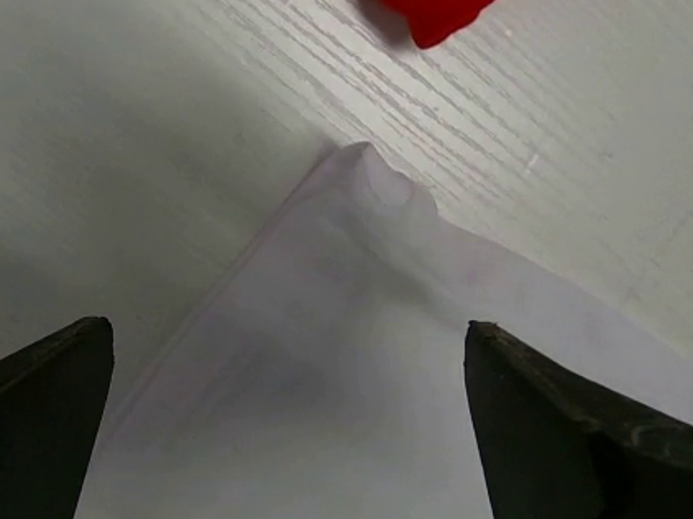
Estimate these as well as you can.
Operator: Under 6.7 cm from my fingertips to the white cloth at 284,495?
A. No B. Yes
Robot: A
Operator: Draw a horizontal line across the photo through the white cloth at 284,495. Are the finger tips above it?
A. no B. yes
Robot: B
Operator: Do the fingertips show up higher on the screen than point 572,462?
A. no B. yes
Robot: B
